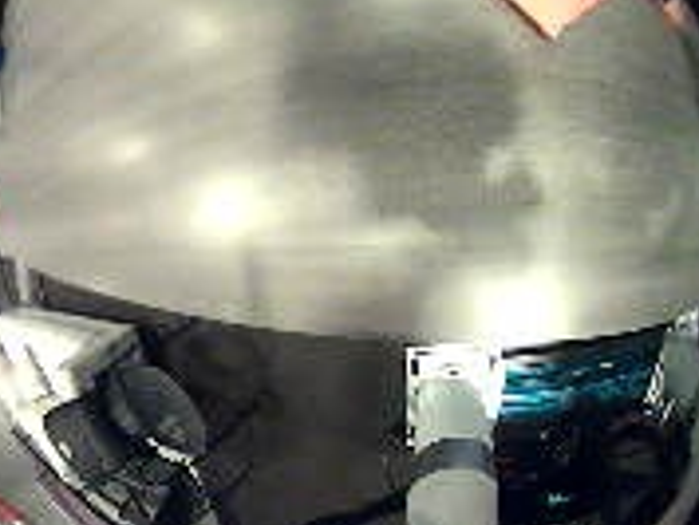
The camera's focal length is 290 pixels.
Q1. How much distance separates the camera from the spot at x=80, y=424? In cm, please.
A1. 77.8 centimetres

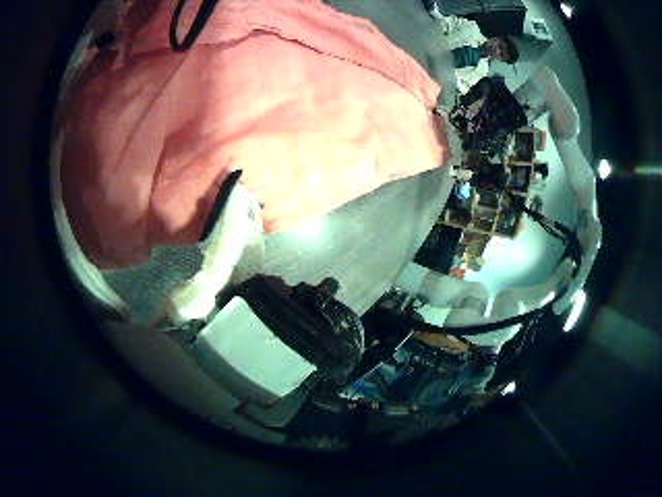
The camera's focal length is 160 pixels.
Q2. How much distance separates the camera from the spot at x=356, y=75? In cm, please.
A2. 13.7 centimetres

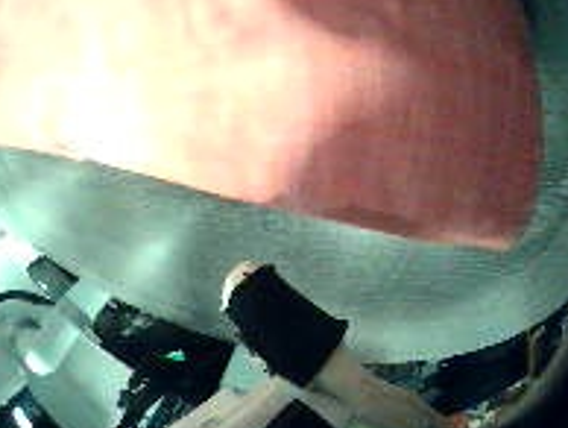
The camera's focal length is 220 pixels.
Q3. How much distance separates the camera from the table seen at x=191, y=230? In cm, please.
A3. 12.1 centimetres

